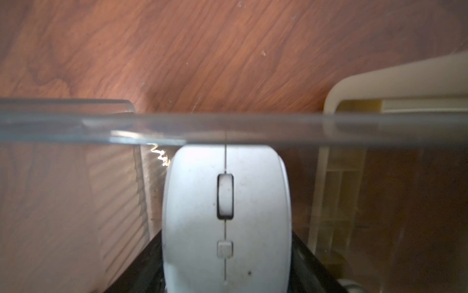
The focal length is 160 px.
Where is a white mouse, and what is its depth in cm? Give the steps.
Position in the image: (220, 227)
Edges: (162, 219), (290, 219)
Apparent span = 290 - 162 = 128 px
True span ≈ 5.2 cm
Depth = focal length · true span / apparent span = 160 · 5.2 / 128 = 6.5 cm
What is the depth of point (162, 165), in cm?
10.1
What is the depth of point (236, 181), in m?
0.067
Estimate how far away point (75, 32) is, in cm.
8.2
